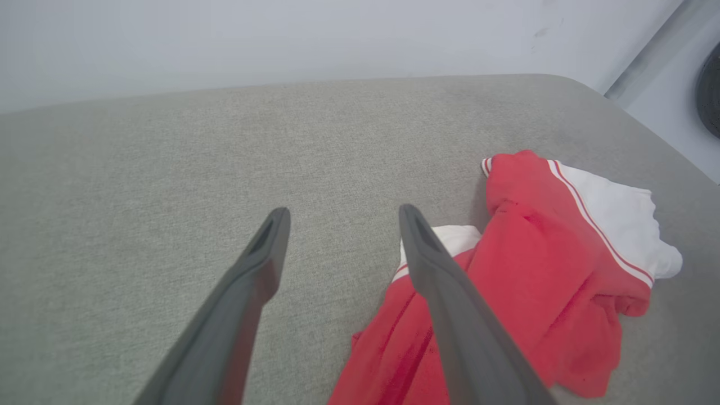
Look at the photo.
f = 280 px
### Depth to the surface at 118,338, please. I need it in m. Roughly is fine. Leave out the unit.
0.17

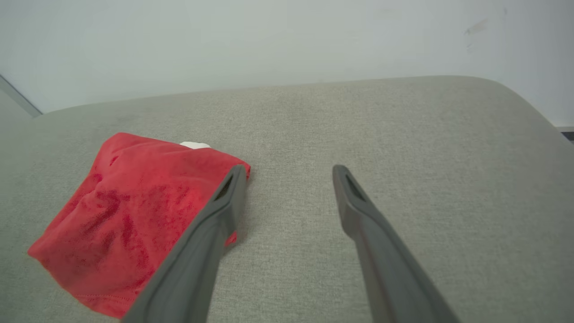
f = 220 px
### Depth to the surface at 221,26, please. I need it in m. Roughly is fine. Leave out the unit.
0.52

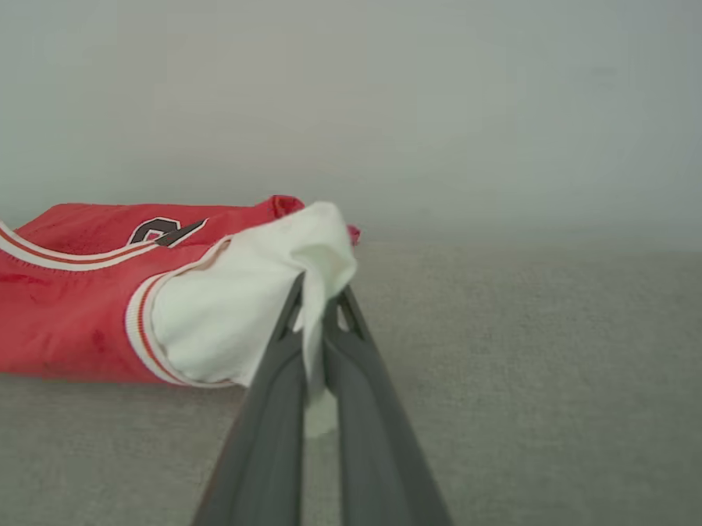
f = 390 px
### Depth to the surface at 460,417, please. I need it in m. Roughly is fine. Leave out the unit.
0.20

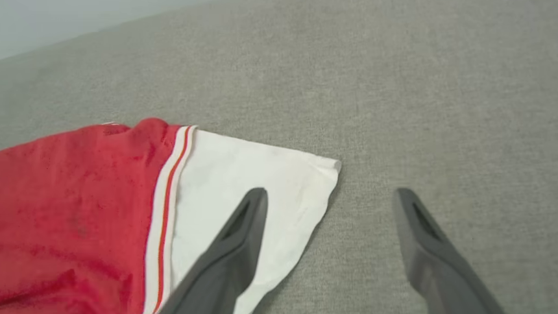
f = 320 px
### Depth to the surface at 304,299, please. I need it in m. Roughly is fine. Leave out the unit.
0.17

